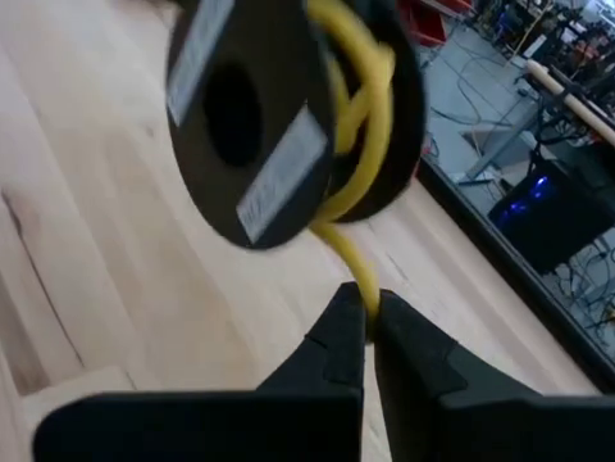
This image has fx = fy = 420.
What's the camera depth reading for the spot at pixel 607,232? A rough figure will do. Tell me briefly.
I'd estimate 210 cm.
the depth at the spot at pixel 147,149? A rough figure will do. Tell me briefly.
26 cm, roughly.
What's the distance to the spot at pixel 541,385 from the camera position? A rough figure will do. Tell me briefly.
Close to 29 cm.
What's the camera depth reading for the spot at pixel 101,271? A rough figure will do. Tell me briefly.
It's about 19 cm away.
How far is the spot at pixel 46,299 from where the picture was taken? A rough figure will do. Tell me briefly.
17 cm, roughly.
